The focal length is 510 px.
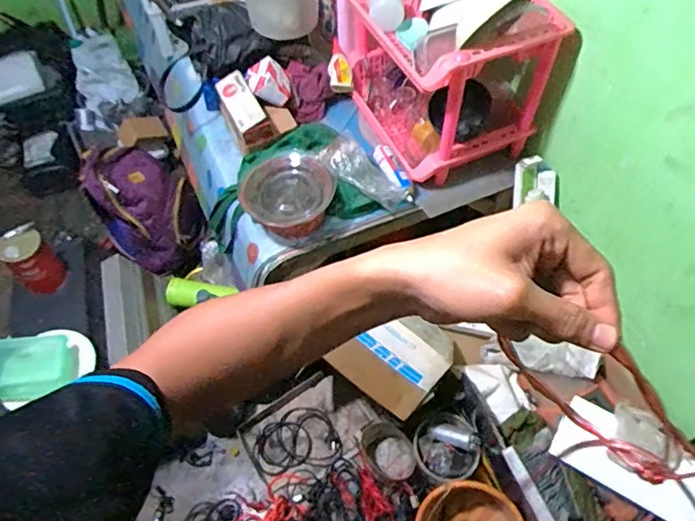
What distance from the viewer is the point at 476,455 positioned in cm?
123.6

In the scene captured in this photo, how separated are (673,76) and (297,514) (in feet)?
4.176

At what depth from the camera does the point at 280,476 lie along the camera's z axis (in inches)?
54.16

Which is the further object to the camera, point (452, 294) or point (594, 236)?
point (594, 236)

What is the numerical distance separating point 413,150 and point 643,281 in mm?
577

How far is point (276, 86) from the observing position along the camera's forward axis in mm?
1225

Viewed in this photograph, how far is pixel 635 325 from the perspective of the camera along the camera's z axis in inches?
42.43

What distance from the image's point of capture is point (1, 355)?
46.34 inches

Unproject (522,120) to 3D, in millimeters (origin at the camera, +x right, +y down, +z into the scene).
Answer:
(396, -316, 1129)

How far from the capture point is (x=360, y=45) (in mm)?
1302

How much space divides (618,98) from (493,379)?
692 mm

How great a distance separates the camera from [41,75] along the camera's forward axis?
1993 mm

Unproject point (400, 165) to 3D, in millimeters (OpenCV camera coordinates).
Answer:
(125, -223, 1187)

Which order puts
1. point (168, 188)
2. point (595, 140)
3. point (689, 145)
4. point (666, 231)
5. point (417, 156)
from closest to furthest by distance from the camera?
point (689, 145) < point (666, 231) < point (595, 140) < point (417, 156) < point (168, 188)

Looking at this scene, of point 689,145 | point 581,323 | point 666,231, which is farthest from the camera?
point 666,231

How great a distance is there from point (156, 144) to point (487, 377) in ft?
4.500

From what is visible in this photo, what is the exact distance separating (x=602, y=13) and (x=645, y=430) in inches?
33.93

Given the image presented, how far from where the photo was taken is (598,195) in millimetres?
1077

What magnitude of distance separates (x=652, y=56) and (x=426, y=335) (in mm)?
719

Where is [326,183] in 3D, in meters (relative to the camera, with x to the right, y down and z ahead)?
(-0.043, -0.166, 1.097)

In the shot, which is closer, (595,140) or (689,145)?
(689,145)

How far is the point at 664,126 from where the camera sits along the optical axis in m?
0.880

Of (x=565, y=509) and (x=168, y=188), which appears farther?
(x=168, y=188)
